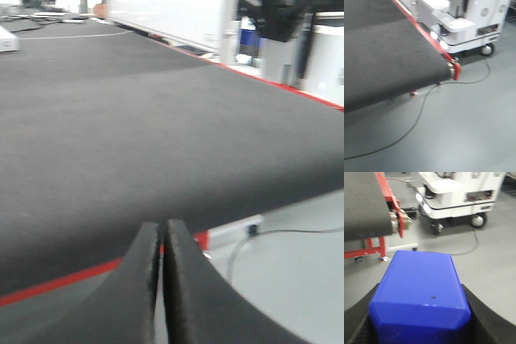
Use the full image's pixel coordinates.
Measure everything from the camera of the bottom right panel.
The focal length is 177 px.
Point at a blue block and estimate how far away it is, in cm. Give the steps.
Location: (420, 290)
Edges: (372, 297), (466, 297)
Span in pixels = 466 - 372 = 94 px
Real span: about 4.7 cm
Distance from the camera = focal length * real span / span in pixels = 177 * 4.7 / 94 = 8.8 cm
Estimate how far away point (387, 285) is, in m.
0.096
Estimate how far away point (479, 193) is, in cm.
174.3
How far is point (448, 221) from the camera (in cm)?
199.7
